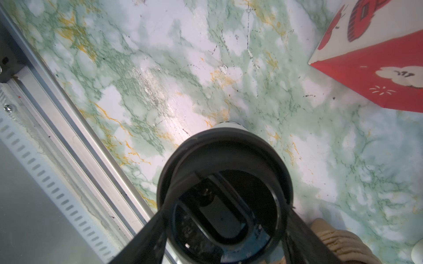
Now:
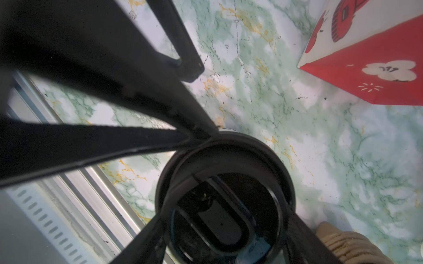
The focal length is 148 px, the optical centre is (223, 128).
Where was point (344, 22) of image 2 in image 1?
[362, 21]
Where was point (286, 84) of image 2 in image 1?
[294, 81]
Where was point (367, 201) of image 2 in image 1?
[364, 202]
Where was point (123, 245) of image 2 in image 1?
[128, 223]
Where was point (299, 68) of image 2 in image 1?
[310, 65]
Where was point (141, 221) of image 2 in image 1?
[145, 201]
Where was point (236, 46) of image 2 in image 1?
[247, 37]
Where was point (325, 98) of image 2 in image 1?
[334, 98]
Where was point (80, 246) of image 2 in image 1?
[88, 219]
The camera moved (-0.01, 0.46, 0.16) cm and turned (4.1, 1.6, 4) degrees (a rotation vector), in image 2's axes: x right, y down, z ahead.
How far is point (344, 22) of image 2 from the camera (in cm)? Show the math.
Same point in image 1: (362, 21)
Lens distortion: small, but non-square pixels can throw off triangulation
Estimated depth: about 11.8 cm
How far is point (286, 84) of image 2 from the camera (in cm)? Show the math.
Same point in image 1: (294, 81)
Lens distortion: small
With the camera's turn undone = (294, 81) rotated by (-4.1, -1.6, -4) degrees = (285, 88)
Shift in y = 88 - 84 = 4 px, too small to triangulate
Estimated depth: about 18.7 cm
